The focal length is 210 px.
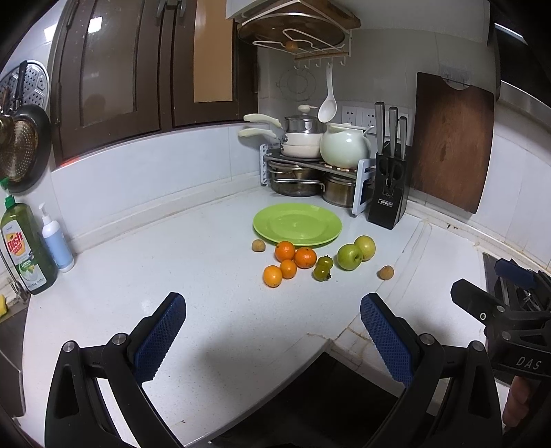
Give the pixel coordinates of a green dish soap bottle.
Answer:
(24, 248)

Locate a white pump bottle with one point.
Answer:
[57,241]

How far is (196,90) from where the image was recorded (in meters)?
0.571

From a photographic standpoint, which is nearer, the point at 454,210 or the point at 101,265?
the point at 101,265

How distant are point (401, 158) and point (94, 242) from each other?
854 millimetres

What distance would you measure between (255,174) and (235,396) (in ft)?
2.422

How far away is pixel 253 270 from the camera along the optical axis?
0.395 metres

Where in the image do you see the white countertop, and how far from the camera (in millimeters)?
(172, 276), 373 millimeters

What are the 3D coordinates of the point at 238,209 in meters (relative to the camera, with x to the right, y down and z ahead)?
(-0.108, -0.077, 0.641)

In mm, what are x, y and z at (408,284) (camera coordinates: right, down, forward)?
(262, 98, 342)

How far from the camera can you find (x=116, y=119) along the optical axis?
43.0 centimetres

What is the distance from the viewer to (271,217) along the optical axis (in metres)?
0.567

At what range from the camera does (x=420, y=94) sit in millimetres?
418

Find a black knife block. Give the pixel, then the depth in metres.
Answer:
(387,193), 0.506 metres

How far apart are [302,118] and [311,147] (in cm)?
10.8

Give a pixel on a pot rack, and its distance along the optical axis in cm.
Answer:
(310, 165), 61.9 cm

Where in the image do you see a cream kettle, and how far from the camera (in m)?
(344, 146), 0.522 m

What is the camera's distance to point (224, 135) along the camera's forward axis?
0.650 metres

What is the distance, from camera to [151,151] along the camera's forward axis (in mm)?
504

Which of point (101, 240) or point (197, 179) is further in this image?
point (197, 179)

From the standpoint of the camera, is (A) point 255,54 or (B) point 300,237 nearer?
(B) point 300,237

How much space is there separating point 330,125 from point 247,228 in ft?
1.212

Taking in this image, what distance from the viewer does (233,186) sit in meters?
0.742
